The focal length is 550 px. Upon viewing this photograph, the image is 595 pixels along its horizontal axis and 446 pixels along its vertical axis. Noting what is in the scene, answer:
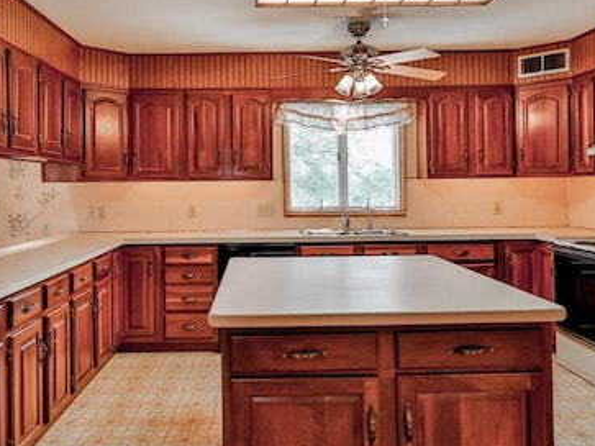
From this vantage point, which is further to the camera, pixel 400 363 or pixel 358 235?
pixel 358 235

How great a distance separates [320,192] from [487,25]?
1980mm

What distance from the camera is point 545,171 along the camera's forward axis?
4723 millimetres

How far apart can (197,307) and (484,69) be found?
3197mm

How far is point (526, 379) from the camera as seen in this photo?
6.24ft

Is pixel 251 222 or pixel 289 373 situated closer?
pixel 289 373

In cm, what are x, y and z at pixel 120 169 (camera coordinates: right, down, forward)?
(-151, -46, 460)

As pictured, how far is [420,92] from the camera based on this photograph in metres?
4.87

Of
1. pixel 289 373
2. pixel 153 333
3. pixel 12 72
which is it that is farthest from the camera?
pixel 153 333

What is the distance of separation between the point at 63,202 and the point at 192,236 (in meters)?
1.30

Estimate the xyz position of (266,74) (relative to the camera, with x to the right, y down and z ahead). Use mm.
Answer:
(-275, -1303, 4729)

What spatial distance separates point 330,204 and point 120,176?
1882mm

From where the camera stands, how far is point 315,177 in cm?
508

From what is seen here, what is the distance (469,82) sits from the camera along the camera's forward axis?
4846 millimetres

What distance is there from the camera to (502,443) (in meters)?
1.91

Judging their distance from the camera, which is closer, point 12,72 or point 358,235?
point 12,72

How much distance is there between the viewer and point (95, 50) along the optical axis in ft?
14.5

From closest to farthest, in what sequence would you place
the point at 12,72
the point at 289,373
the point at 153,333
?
the point at 289,373 < the point at 12,72 < the point at 153,333

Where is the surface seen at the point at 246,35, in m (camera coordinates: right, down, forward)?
(-0.39, -1.44, 4.10)

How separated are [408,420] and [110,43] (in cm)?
370

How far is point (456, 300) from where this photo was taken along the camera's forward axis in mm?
1958

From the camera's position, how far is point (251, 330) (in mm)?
1834

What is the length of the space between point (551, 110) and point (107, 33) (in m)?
3.63
